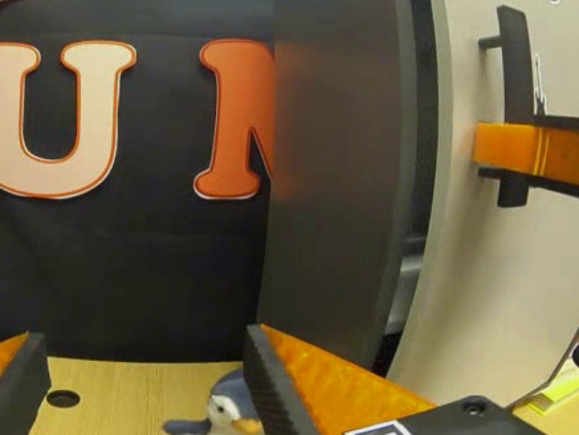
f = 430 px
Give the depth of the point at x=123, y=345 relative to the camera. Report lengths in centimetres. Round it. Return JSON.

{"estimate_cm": 75}

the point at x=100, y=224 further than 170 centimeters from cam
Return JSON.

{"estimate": false}

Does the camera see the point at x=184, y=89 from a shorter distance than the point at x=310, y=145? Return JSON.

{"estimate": false}

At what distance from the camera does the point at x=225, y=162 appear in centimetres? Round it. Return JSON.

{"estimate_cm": 69}

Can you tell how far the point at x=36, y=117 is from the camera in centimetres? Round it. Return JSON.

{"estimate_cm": 59}

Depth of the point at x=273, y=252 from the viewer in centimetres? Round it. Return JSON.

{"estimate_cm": 61}

